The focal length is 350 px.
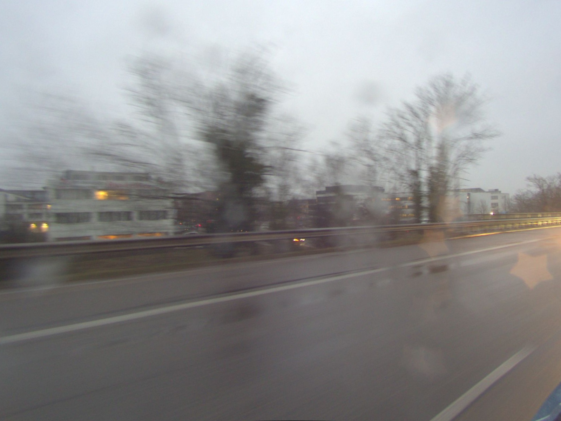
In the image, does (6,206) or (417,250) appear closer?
(6,206)

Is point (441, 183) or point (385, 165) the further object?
point (441, 183)

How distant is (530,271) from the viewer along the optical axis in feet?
25.8

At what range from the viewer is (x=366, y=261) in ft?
31.6

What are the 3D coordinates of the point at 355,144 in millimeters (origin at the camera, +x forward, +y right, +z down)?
(24845, 5410, -4589)

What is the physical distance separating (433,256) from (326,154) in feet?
45.0

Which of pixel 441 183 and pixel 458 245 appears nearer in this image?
pixel 458 245

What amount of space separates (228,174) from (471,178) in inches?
773

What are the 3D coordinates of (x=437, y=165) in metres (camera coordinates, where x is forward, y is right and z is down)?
(23.83, 11.00, -2.99)

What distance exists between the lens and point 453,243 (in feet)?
47.0

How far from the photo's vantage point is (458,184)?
25572 mm

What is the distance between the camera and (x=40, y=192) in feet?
35.3

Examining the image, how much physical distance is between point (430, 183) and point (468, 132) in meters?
4.75

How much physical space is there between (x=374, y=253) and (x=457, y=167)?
667 inches

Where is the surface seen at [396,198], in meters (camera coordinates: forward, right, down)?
(22.85, 7.76, -0.74)

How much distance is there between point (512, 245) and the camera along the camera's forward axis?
13344mm

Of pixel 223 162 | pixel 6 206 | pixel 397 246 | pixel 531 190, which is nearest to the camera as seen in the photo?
pixel 6 206

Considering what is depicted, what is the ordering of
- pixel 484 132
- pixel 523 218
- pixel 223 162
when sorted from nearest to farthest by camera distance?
pixel 223 162, pixel 484 132, pixel 523 218

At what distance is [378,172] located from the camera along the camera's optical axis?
2475 cm

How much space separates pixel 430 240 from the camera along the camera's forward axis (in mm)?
15388

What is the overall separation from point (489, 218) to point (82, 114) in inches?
945

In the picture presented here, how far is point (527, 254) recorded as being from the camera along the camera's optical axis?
415 inches

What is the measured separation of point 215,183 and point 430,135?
54.7ft
